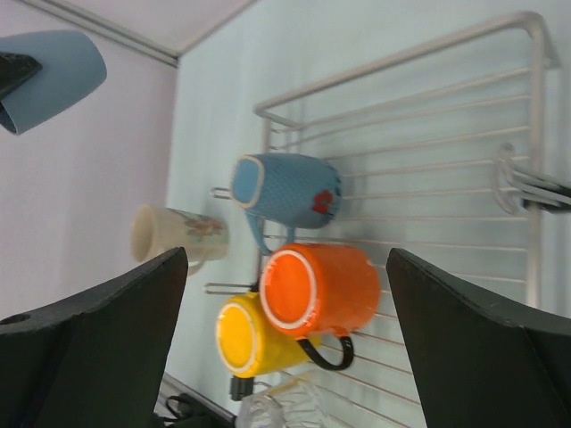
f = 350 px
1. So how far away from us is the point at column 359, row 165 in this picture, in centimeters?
42.4 cm.
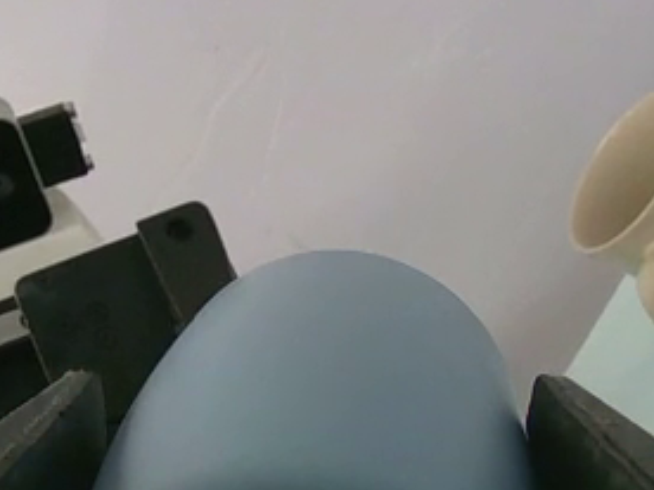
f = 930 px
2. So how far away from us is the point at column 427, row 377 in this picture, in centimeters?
13.0 cm.
